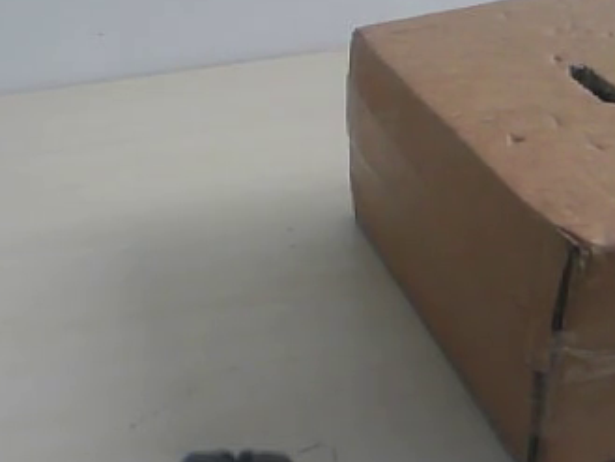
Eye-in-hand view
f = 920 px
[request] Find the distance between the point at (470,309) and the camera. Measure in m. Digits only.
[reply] 0.352
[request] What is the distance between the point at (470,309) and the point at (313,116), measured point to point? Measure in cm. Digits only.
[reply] 27.3
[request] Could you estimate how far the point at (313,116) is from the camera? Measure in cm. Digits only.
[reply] 59.9
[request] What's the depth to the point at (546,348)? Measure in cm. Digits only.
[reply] 29.6
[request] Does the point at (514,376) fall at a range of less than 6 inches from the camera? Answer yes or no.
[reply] No
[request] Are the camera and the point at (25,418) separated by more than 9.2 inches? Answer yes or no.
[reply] Yes
